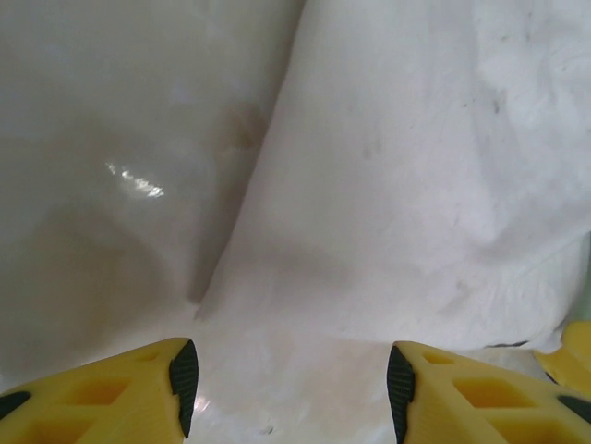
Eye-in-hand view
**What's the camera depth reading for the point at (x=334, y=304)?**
13.8 cm

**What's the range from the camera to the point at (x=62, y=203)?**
8.5 cm

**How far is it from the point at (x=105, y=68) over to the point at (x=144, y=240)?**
4.3 cm

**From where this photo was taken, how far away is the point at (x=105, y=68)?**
8.3 cm

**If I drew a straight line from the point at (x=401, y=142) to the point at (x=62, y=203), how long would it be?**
10.8 cm

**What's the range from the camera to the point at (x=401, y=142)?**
13.1 cm

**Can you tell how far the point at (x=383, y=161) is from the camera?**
13.1 cm

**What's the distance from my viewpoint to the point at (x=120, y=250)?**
9.4 cm

